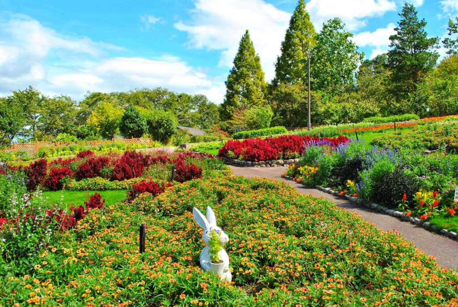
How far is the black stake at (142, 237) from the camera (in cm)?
373.8
